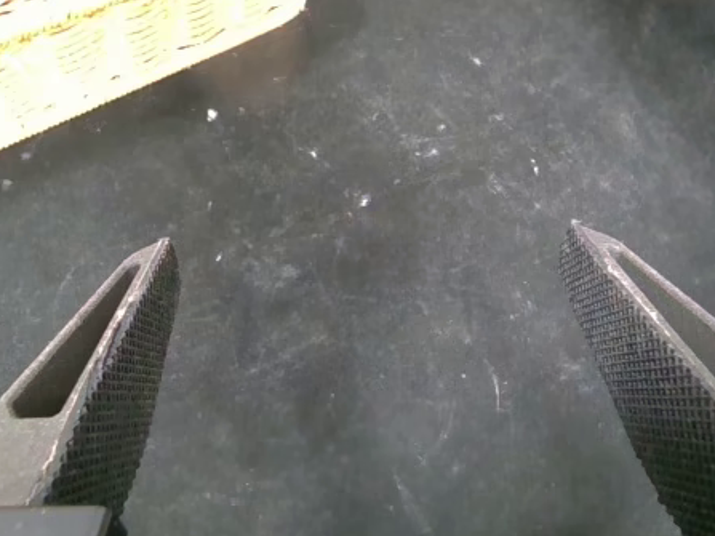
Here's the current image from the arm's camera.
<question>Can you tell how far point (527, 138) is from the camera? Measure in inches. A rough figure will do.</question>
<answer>12 inches</answer>
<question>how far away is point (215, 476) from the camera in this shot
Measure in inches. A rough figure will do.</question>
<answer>9 inches</answer>
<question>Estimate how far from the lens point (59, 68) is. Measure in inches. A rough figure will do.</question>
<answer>9 inches</answer>
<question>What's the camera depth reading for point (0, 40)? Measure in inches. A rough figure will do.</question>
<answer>7 inches</answer>
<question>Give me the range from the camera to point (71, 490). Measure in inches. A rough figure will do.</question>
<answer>3 inches</answer>
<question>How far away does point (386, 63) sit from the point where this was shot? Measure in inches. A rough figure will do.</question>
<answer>12 inches</answer>
